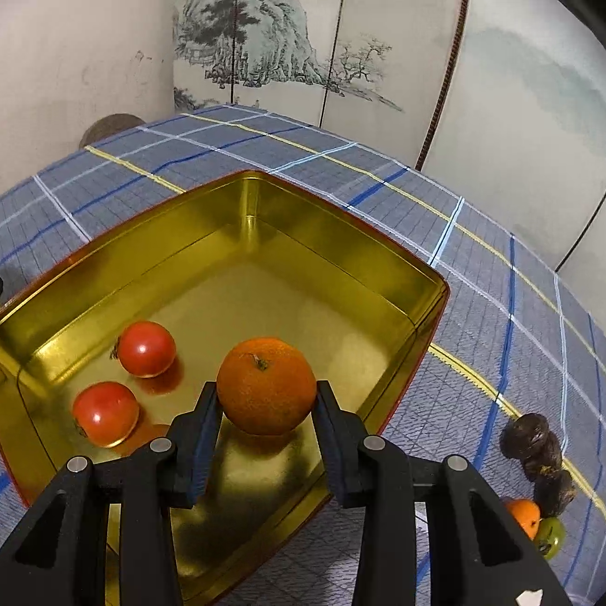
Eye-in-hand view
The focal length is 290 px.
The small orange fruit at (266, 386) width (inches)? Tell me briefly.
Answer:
Somewhere near 1.4 inches.
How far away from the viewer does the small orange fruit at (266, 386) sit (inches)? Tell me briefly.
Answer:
3.9 inches or so.
